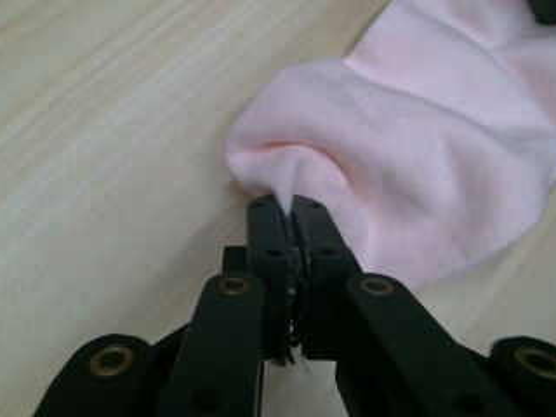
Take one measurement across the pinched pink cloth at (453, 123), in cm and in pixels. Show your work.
True span ≈ 6.8 cm
Edges: (358, 43), (546, 201)
Span in the image = √((546 − 358)² + (201 − 43)²) = 246 px
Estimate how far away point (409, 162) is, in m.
0.088
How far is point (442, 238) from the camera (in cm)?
9.1
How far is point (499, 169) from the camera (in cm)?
8.5
